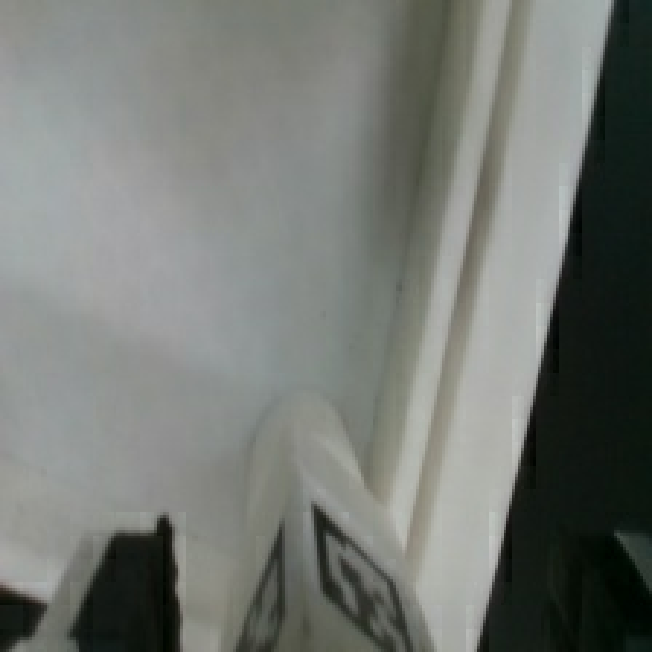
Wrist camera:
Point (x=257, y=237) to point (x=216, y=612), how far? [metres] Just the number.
0.060

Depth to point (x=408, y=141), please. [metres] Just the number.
0.137

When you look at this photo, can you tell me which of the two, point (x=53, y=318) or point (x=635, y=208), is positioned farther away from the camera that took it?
point (x=635, y=208)

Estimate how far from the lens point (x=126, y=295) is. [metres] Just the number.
0.132

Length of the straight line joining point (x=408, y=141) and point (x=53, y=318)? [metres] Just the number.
0.106

